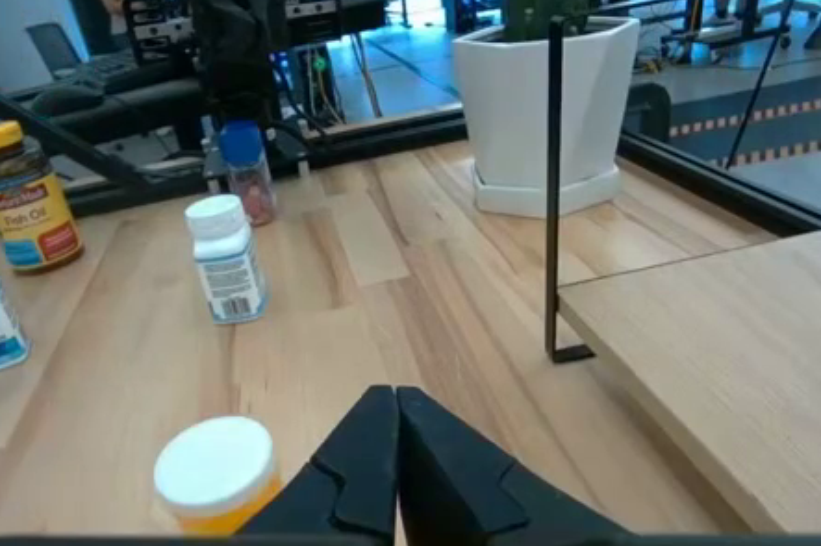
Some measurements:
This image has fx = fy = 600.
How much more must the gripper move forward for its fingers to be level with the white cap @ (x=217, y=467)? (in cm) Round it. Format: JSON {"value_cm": 9}
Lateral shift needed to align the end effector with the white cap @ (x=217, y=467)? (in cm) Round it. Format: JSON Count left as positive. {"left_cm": 6}
